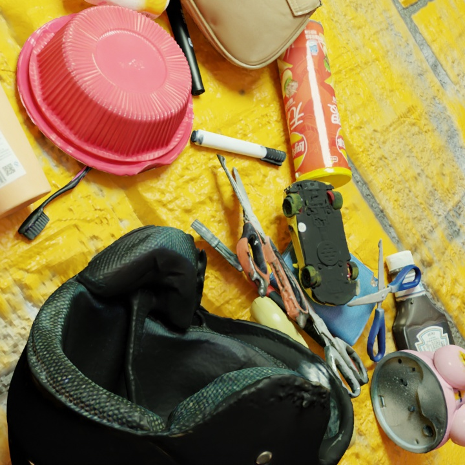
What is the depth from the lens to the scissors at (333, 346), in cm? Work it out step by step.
Edges: (278, 259), (367, 378)
Physical size parallel to the image plane ≈ 16.4 cm
Size in the image = sqrt((367 - 278)^2 + (378 - 259)^2) = 149 px
Focal length ≈ 590 px
Distance = focal length * physical size / size in the image = 590 * 16.4 / 149 = 64.9 cm
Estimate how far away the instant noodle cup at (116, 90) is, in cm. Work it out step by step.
Edges: (17, 87), (191, 87)
Physical size parallel to the image plane ≈ 17.9 cm
Size in the image = 191 - 17 = 174 px
Distance = focal length * physical size / size in the image = 590 * 17.9 / 174 = 60.7 cm
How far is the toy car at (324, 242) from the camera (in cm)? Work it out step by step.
Edges: (307, 179), (335, 305)
Physical size parallel to the image plane ≈ 15.0 cm
Size in the image = sqrt((335 - 307)^2 + (305 - 179)^2) = 129 px
Distance = focal length * physical size / size in the image = 590 * 15.0 / 129 = 68.6 cm
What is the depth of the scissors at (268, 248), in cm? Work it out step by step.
Edges: (217, 156), (305, 324)
Physical size parallel to the image plane ≈ 20.0 cm
Size in the image = sqrt((305 - 217)^2 + (324 - 156)^2) = 190 px
Distance = focal length * physical size / size in the image = 590 * 20.0 / 190 = 62.1 cm
